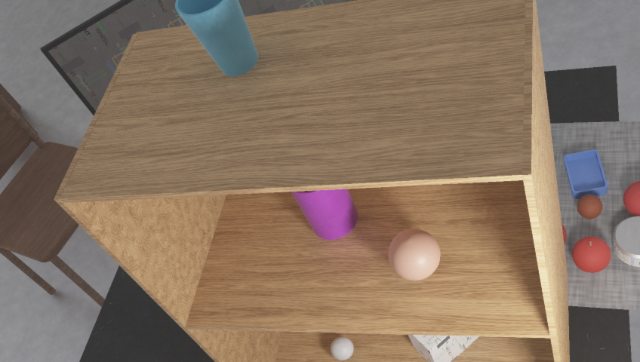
> Tell me the distance from the viewpoint to the tray seen at (586, 174). In cm, please. A rough figure will do.
134
> The cup seen at (221, 32) is how far from the tray seen at (586, 174)? In cm, please. A rough figure will do.
83
> camera to the spot at (479, 297) distance pls
In cm, please. A rough figure will do.
91
> Depth estimate for the ball seen at (342, 348), please. In cm, please. A rough figure will do.
123
> between the spot at (99, 154) and the spot at (261, 355) which is further from camera
spot at (261, 355)
> What distance separates the spot at (404, 7) from the camera? In cm, please. A rough figure will do.
81
> Work out how far the cup seen at (221, 32) is from the camera's viewpoint. In cm, please. A rough figure will do.
77
> How far off is the ball seen at (342, 348) from the spot at (99, 154)? In cm, please. A rough figure will do.
59
